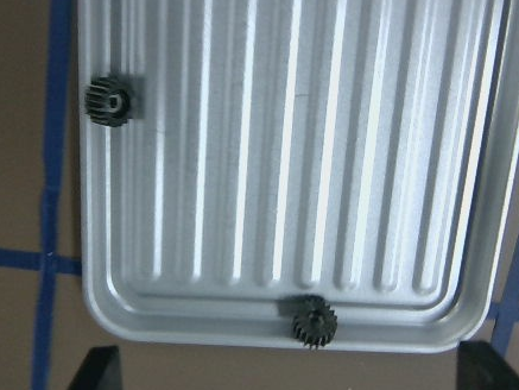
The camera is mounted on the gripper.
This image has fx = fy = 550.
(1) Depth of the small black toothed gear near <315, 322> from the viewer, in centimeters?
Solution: Its depth is about 27.7cm.
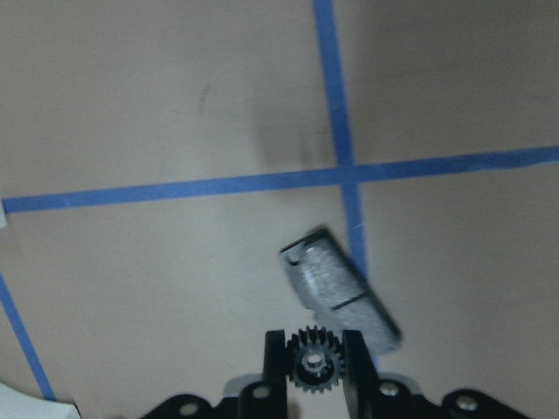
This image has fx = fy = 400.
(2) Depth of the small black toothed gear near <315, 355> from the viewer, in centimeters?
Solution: Its depth is about 14.1cm.
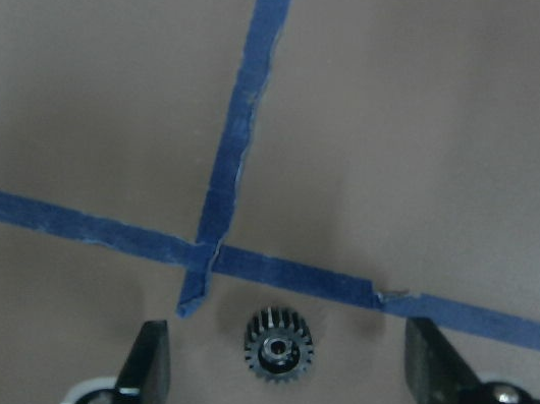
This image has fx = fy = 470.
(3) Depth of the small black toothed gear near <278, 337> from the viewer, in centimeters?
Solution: Its depth is about 15.2cm.
